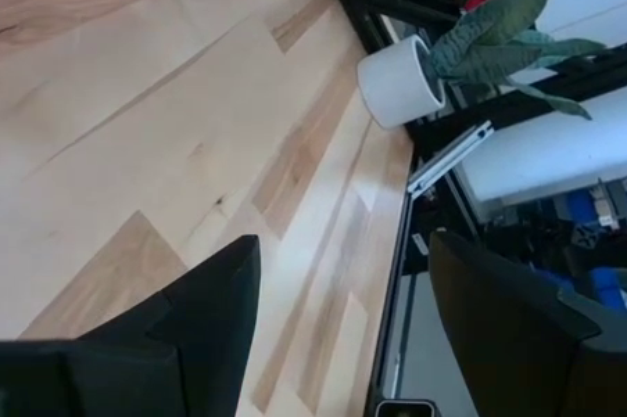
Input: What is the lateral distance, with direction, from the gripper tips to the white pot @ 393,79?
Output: For the white pot @ 393,79: 3.8 inches right.
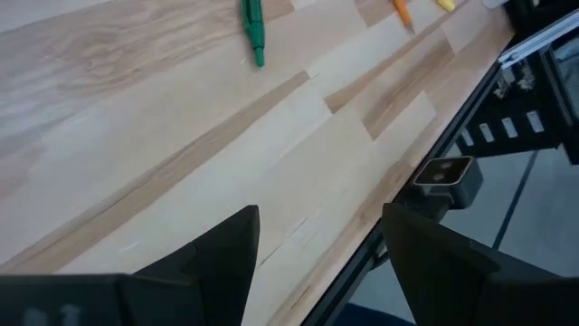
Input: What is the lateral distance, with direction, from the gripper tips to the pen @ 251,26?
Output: For the pen @ 251,26: 1.6 inches left.
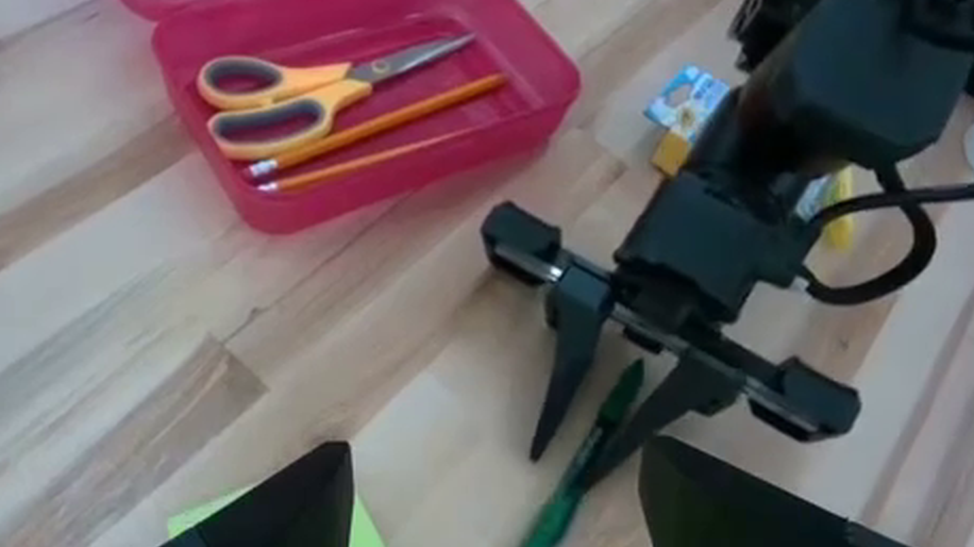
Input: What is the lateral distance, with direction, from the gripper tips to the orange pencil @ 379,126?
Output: For the orange pencil @ 379,126: 1.6 inches left.
